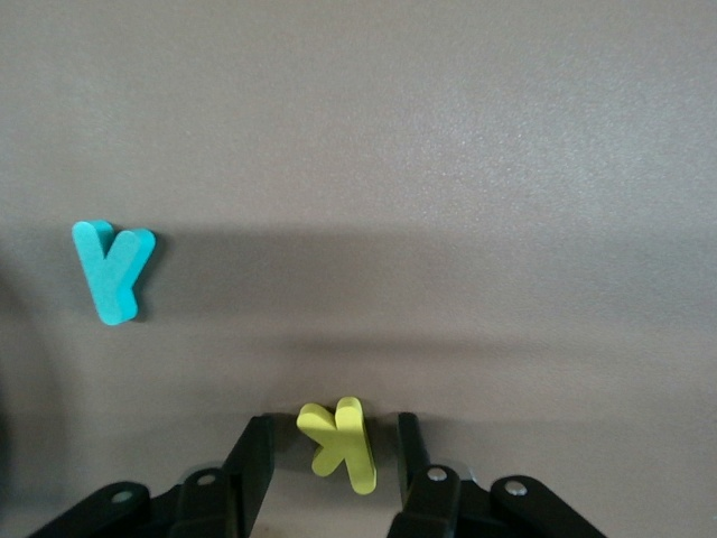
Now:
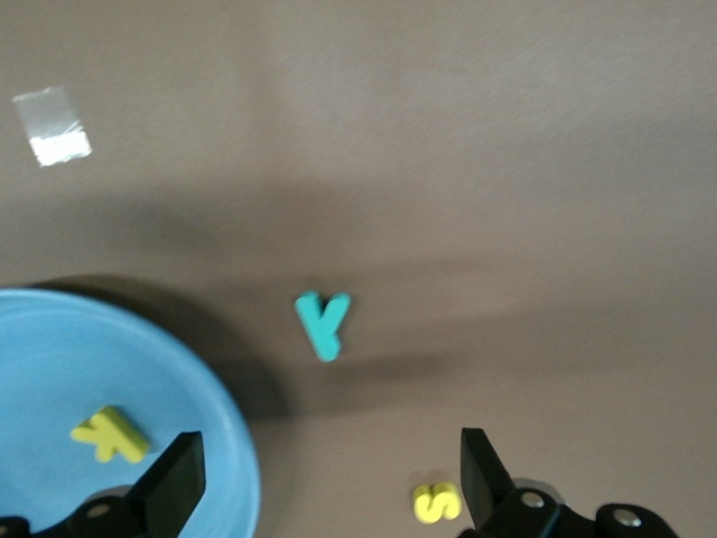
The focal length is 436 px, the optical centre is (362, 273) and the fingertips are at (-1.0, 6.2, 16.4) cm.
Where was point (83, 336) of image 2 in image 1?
out of view
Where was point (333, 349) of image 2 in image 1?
[124, 308]
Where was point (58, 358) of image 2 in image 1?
out of view
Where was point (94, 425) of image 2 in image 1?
out of view
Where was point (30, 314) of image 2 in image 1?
out of view
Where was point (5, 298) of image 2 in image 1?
out of view
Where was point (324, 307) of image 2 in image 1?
[110, 242]
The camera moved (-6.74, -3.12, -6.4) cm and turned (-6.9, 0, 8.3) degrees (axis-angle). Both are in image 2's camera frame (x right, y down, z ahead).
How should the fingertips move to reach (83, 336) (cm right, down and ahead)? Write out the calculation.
In image 1: out of view, so can't triangulate
Estimated depth ~ 20.9 cm
Right of the camera = (x - centre x) * depth / focal length = (83 - 362) * 20.9 / 436 = -13.4 cm
Down from the camera = (y - centre y) * depth / focal length = (336 - 273) * 20.9 / 436 = 3.0 cm
Offset = (right, down, depth) - fingertips = (-13.4, 3.0, 20.9) - (-1.0, 6.2, 16.4) = (-12.4, -3.2, 4.5) cm
Is that point where the fingertips would close? no
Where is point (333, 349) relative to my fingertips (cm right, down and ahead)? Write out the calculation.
In image 1: (124, 308)
Lens distortion: small
Without the rotation = (124, 308) rotated by (6.9, 0, -8.3) degrees = (129, 289)
Parallax in x = 129 - 333 = -204 px
Pixels from centre = 129 - 362 = -233 px
Depth = (focal length * move right - pixels from centre * move ahead) / parallax = (436 * (-6.74) - (-233) * (-6.4)) / (-204) = (-2938.64 - 1491.2) / (-204) = -4429.84 / (-204) = 21.7 cm
Right of the camera = (x - centre x) * depth / focal length = (333 - 362) * 21.7 / 436 = -1.4 cm
Down from the camera = (y - centre y) * depth / focal length = (349 - 273) * 21.7 / 436 = 3.8 cm
Offset = (right, down, depth) - fingertips = (-1.4, 3.8, 21.7) - (-1.0, 6.2, 16.4) = (-0.4, -2.4, 5.3) cm
Is that point where the fingertips would close? no
